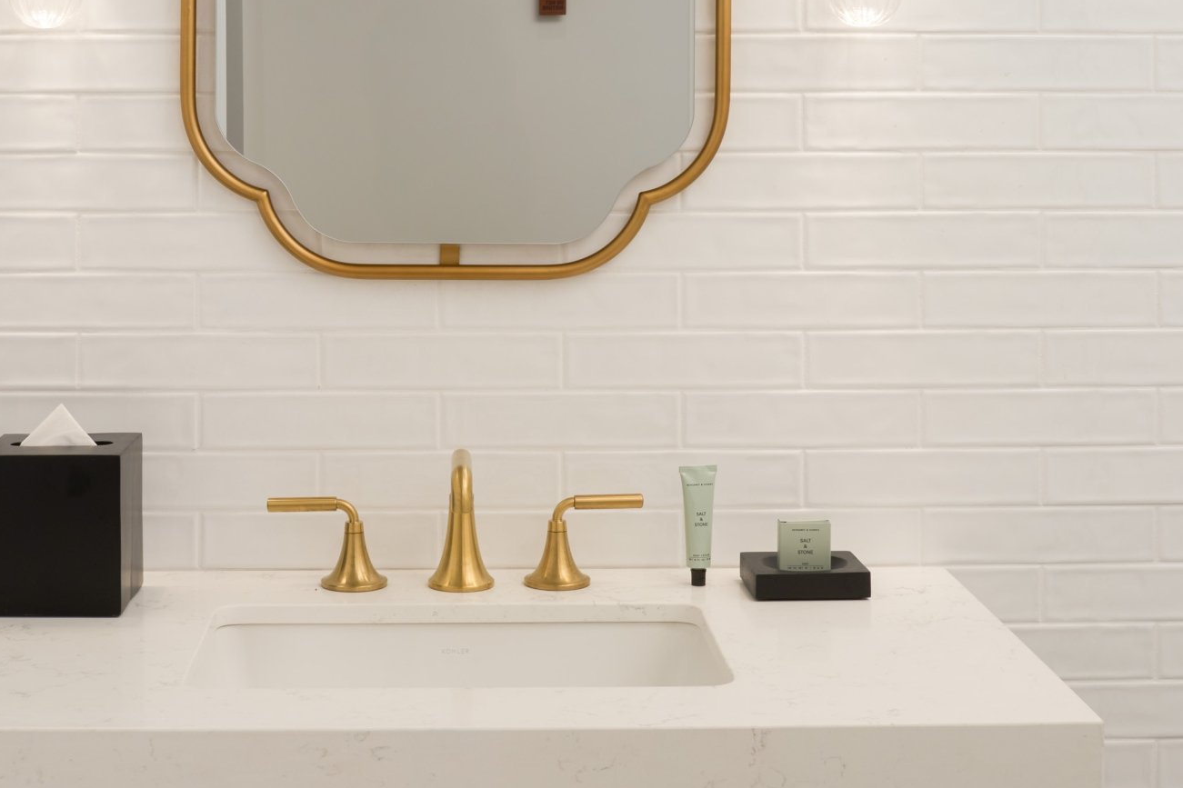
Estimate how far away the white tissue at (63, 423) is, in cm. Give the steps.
Edges: (20, 446), (96, 446)
Actual size ≈ 8.0 cm
Size in pixels = 96 − 20 = 76 px
Focal length ≈ 1800 px
Depth = focal length × actual size ÷ size in pixels = 1800 × 8.0 ÷ 76 = 189.5 cm
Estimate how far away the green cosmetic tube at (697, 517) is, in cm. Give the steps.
Edges: (697, 465), (697, 586)
Actual size ≈ 13.2 cm
Size in pixels = 586 − 465 = 121 px
Depth = focal length × actual size ÷ size in pixels = 1800 × 13.2 ÷ 121 = 196.4 cm
